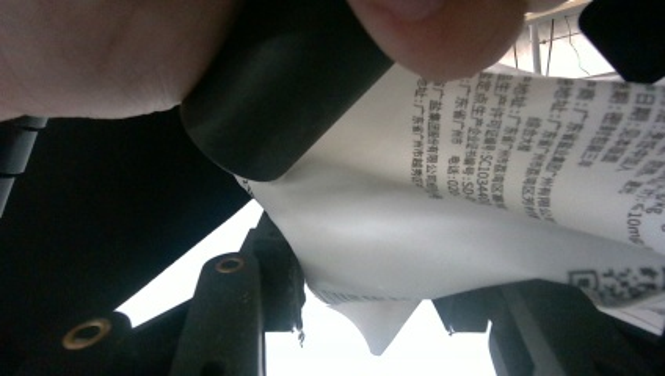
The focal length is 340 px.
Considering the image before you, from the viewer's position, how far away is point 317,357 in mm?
243

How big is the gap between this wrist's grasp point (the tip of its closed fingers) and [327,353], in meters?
0.174

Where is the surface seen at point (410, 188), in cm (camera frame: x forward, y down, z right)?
(7.4, 0.0, 1.7)

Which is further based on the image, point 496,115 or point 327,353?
point 327,353

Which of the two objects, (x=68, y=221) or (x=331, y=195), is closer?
(x=331, y=195)

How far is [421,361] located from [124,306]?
33.4 cm

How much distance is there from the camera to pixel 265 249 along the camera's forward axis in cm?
8.6

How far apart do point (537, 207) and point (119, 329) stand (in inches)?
3.29

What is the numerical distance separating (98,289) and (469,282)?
2.391ft

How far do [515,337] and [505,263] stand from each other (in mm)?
14

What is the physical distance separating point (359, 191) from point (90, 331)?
0.058m

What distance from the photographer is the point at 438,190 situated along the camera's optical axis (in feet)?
0.232

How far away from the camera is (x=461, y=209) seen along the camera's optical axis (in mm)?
71

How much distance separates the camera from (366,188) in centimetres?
7.7

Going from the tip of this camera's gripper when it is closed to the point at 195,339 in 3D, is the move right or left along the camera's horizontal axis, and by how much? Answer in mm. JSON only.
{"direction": "left", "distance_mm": 32}

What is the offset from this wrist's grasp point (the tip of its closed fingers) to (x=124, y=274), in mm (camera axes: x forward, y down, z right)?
(517, 156, -394)

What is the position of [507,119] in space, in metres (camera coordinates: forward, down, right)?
(0.071, -0.014, 0.036)

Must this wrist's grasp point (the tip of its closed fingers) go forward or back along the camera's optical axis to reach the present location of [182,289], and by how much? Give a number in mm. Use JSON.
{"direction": "forward", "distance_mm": 269}

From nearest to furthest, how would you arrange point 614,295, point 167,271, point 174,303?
point 614,295
point 174,303
point 167,271

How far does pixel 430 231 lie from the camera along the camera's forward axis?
0.241ft

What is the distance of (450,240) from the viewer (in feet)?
0.237

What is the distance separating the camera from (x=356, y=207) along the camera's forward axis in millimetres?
78

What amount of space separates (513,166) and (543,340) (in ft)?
0.114

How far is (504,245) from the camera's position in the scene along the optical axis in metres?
0.070

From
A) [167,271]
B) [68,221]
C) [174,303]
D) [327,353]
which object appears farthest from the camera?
[68,221]

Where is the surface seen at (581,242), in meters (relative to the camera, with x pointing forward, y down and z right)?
(0.066, 0.011, 0.049)
